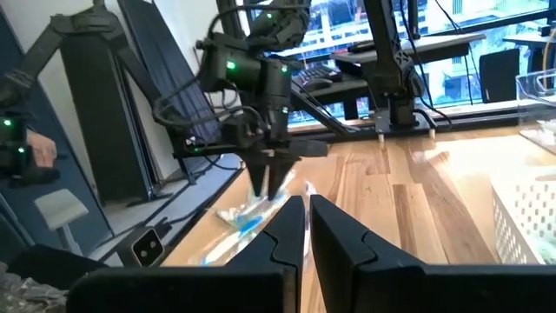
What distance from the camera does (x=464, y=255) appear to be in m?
0.298

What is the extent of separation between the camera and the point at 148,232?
37.3 centimetres

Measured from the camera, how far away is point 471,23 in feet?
9.894

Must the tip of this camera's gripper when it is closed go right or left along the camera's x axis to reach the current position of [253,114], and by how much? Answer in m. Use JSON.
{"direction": "left", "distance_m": 0.049}

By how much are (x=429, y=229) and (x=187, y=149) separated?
0.661 m

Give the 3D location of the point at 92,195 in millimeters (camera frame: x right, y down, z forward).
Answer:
(-1366, 278, 1997)

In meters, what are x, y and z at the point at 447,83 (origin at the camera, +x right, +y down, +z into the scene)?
(1.850, -0.824, 3.146)

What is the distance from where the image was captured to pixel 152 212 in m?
2.283

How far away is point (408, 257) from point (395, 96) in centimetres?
63.0

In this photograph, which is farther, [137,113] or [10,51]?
[137,113]

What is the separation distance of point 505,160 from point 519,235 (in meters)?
0.320

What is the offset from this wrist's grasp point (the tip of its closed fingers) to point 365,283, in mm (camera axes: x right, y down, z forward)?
(5, 6, -56)

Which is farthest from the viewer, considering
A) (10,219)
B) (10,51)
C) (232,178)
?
(10,51)

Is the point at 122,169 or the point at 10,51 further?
the point at 122,169

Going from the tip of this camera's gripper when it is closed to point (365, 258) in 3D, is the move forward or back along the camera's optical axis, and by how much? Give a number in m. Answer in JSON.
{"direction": "back", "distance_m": 0.050}

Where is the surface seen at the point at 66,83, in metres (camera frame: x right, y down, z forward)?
(-1.835, -0.619, 2.356)

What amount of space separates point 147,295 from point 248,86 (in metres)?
0.367

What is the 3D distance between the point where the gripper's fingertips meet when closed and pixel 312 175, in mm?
443

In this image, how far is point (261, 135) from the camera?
1.257ft

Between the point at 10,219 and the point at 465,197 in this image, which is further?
the point at 10,219

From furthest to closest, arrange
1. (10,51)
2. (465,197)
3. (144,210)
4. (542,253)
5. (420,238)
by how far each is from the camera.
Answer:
1. (144,210)
2. (10,51)
3. (465,197)
4. (420,238)
5. (542,253)

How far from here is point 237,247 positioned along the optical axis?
0.384 meters

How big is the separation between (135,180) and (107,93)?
78.6 centimetres

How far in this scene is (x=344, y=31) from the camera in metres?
3.359

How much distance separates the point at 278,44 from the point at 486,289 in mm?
377

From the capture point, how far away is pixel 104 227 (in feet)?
6.684

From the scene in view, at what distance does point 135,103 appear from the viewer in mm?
2526
